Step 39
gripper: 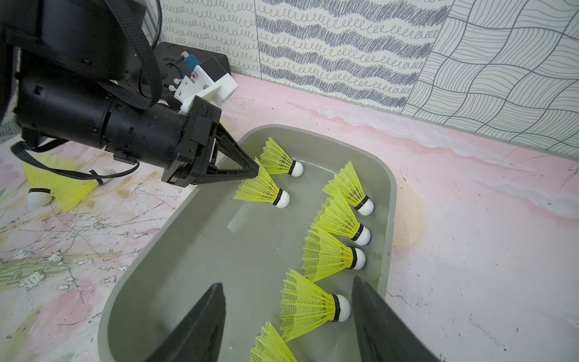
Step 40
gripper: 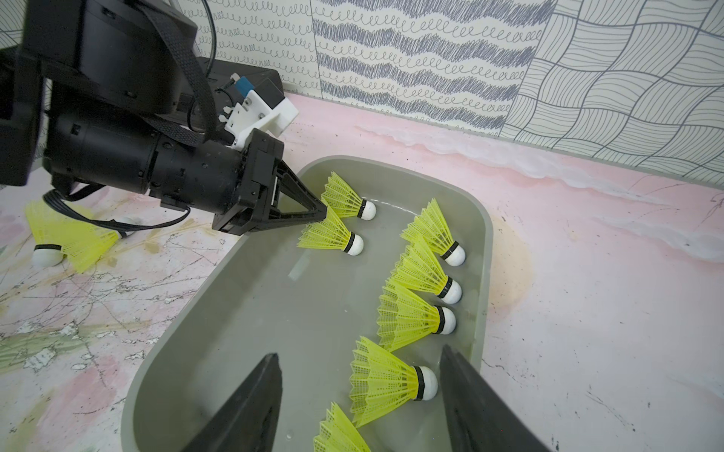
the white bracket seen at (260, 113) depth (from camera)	26cm
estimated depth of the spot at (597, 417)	23cm
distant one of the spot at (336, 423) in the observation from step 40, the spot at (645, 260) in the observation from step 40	The spot at (645, 260) in the observation from step 40
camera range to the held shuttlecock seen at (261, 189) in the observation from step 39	31cm
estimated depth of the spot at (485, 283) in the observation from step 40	25cm
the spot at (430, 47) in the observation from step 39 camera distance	41cm
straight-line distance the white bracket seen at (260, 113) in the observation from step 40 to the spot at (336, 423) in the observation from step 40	27cm
